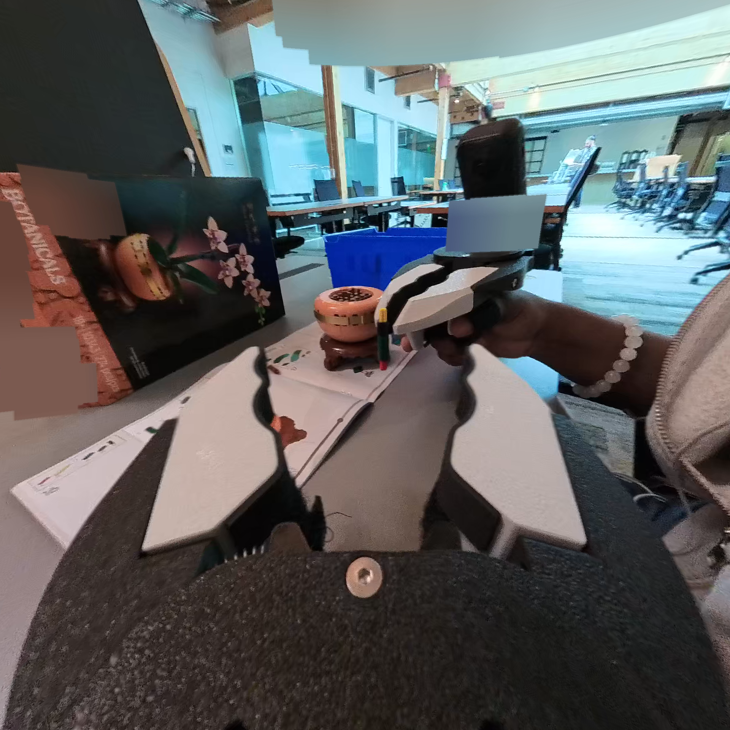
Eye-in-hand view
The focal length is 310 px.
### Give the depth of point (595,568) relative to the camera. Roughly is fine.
5cm.

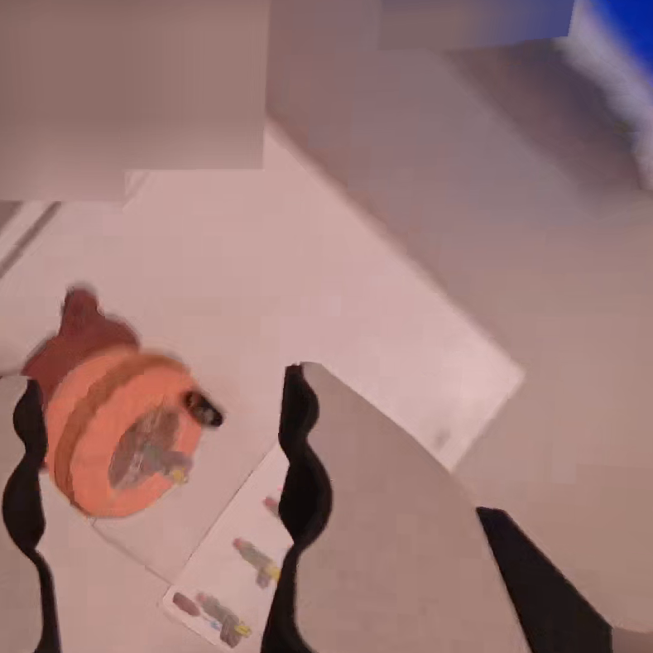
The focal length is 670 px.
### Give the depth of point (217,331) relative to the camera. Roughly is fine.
23cm.

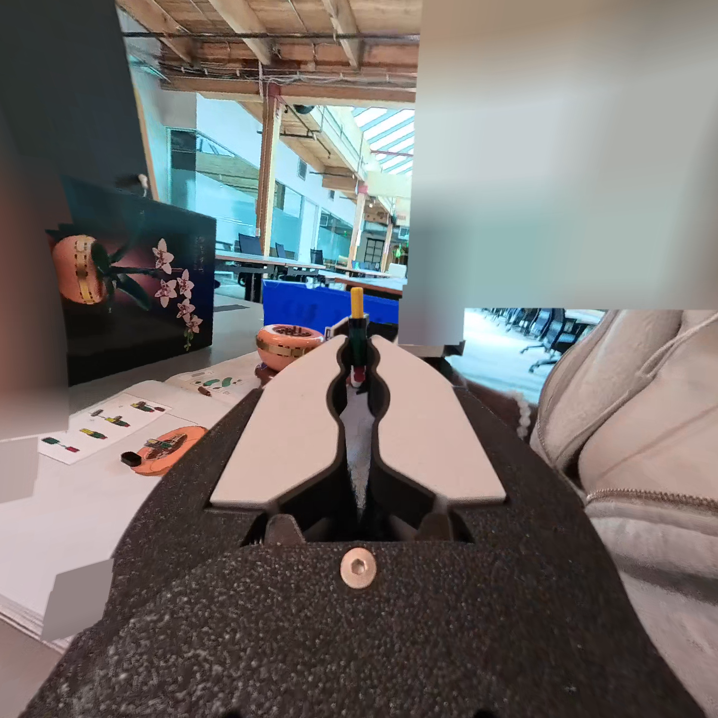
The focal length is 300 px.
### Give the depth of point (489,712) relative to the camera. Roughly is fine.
4cm.

